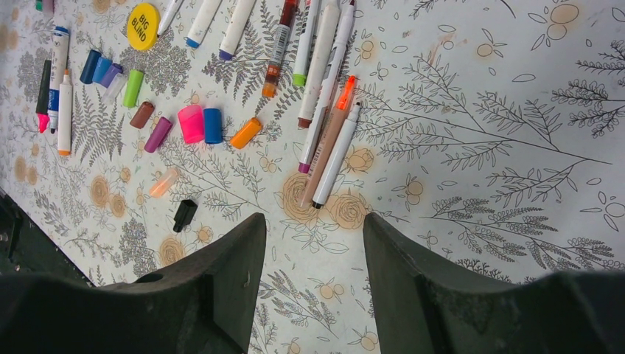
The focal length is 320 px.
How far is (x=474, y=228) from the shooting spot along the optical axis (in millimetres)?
203

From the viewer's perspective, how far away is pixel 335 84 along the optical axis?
0.799ft

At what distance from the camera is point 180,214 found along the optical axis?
0.309 metres

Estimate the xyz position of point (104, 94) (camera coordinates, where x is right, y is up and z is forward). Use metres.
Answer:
(-0.250, 0.101, 0.373)

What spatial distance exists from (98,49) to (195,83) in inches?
7.16

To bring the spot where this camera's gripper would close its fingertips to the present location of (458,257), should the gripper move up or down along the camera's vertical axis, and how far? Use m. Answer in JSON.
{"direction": "down", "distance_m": 0.032}

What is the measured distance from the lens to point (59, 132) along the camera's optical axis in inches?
16.16

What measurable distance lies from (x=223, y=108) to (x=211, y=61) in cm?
4.9

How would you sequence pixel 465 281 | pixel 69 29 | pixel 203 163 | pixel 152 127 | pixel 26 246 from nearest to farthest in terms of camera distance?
1. pixel 465 281
2. pixel 203 163
3. pixel 152 127
4. pixel 69 29
5. pixel 26 246

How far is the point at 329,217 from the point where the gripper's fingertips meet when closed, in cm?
10.1

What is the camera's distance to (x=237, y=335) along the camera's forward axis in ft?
0.326

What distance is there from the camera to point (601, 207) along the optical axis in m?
0.174

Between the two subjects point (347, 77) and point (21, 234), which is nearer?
point (347, 77)

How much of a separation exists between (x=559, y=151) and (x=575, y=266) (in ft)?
0.217

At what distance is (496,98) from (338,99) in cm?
10.4

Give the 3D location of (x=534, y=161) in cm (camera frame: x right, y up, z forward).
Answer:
(13.0, 1.2, 18.8)

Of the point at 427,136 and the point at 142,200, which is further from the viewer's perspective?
the point at 142,200

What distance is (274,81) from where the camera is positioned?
26.5cm

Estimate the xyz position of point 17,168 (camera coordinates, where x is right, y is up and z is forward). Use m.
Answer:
(-0.468, 0.019, 0.494)

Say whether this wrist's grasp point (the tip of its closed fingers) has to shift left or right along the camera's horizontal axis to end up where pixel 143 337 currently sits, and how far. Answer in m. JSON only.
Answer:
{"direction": "left", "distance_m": 0.028}

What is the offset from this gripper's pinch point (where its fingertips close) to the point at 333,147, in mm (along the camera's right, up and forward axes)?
(14, 43, 93)

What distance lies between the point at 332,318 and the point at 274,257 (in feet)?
0.226

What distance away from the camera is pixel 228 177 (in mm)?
296

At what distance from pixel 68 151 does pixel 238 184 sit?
28.9cm

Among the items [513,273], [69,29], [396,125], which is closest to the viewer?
[513,273]

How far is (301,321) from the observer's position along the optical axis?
0.860 ft
